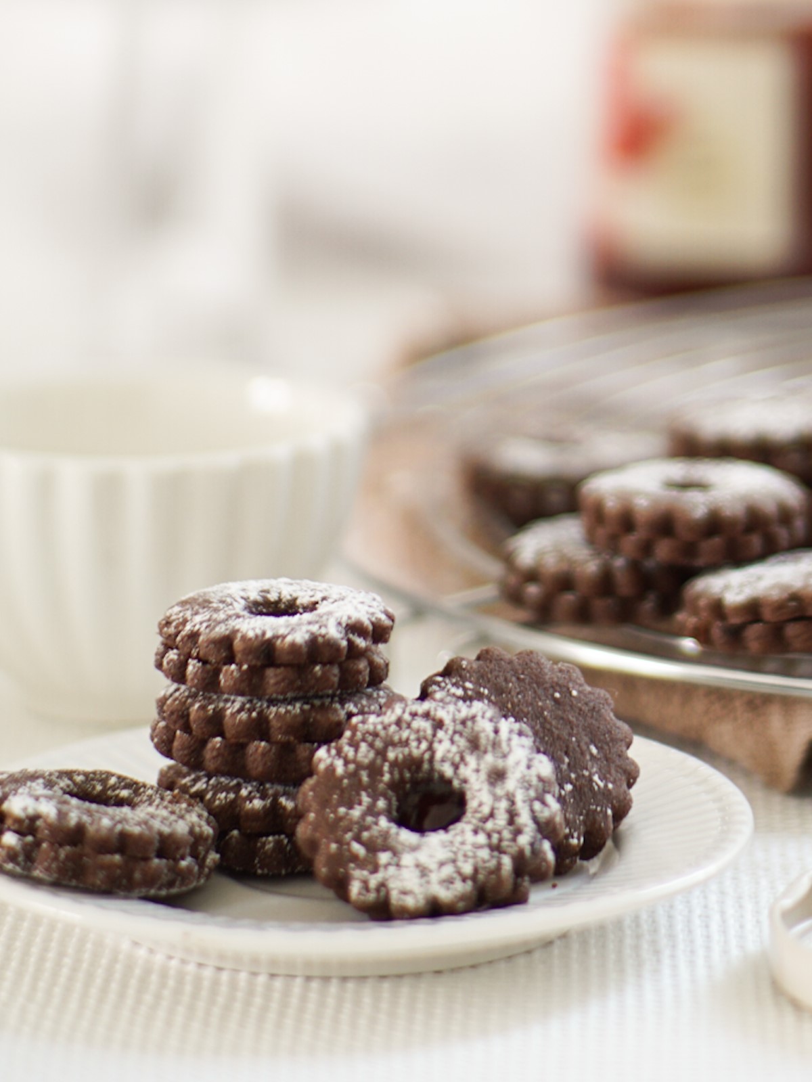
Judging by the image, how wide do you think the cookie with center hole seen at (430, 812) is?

About 1.7 inches across.

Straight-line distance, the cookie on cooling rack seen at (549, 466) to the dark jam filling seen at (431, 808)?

Around 8.4 inches.

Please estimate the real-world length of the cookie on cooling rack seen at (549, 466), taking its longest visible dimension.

It measures roughly 2.1 inches.

